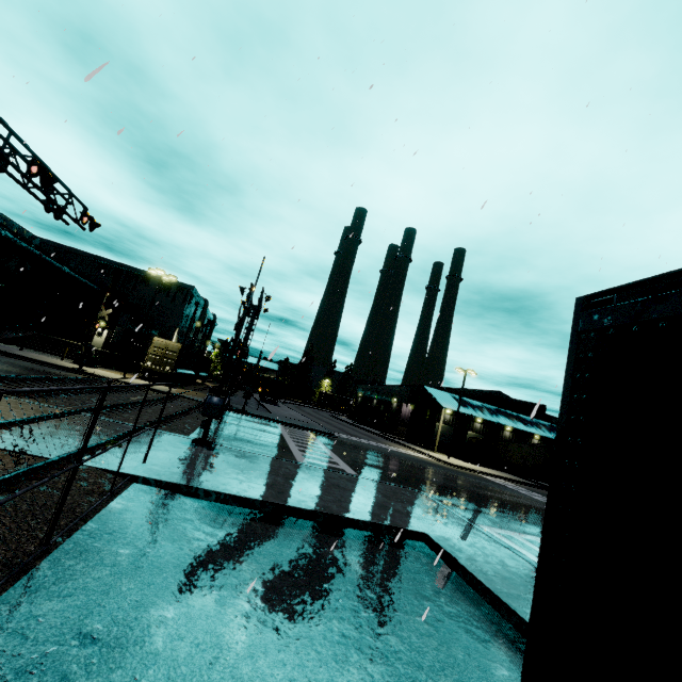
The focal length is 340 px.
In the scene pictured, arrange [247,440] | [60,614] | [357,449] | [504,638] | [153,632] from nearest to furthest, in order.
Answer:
[60,614], [153,632], [504,638], [247,440], [357,449]

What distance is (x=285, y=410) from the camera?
43000 mm

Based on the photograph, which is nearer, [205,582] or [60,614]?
[60,614]

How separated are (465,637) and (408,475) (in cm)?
1419

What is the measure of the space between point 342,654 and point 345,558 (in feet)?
9.20

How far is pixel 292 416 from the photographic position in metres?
37.2

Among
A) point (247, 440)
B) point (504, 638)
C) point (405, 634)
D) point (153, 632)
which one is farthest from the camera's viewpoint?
point (247, 440)

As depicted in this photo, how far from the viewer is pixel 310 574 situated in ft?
19.9

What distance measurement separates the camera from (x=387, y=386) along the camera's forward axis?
5919 cm

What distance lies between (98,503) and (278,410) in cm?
3466

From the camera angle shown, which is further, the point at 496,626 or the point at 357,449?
the point at 357,449

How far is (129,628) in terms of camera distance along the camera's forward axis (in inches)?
139

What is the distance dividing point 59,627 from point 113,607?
1.73ft

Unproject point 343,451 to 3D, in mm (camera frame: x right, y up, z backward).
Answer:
(173, -7146, -22094)

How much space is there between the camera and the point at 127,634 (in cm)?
346

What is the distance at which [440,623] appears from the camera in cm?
564

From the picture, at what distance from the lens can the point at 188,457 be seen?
9703 millimetres

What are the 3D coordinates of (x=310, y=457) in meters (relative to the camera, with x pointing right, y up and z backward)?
(-1.47, -5.66, -16.55)

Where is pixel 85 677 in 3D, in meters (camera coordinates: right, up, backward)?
(-2.19, -2.88, -2.92)

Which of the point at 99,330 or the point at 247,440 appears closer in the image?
the point at 247,440

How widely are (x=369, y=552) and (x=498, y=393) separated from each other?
156 ft

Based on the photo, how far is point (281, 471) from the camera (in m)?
11.1

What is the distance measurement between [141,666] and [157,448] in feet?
24.2
